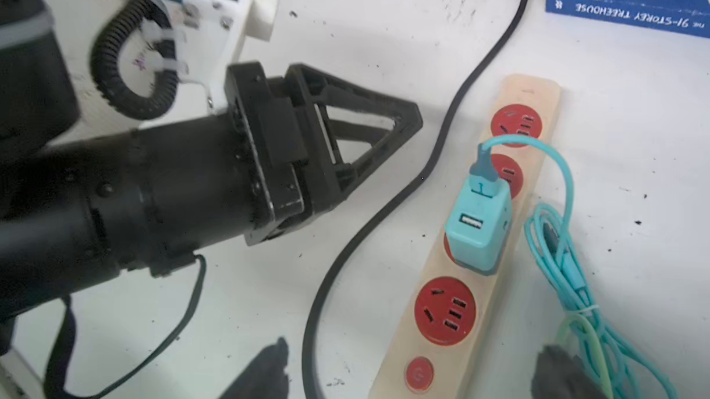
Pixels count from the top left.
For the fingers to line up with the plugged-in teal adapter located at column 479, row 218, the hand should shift 3.9 centimeters to the right.
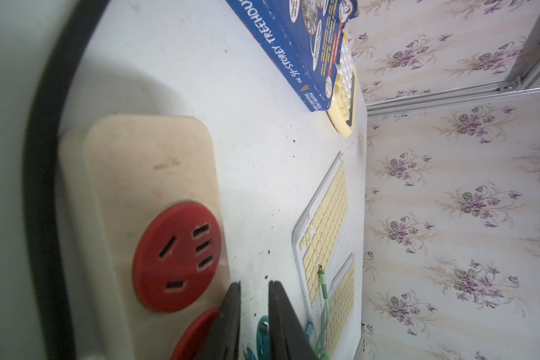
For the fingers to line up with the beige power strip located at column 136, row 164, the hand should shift 3.9 centimeters to the left.
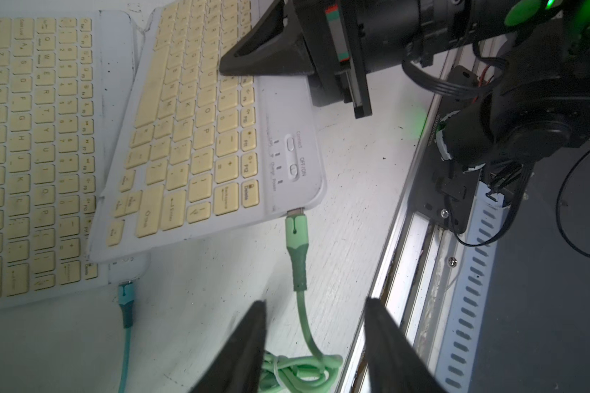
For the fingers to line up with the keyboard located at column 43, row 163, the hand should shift 23.4 centimeters to the left.
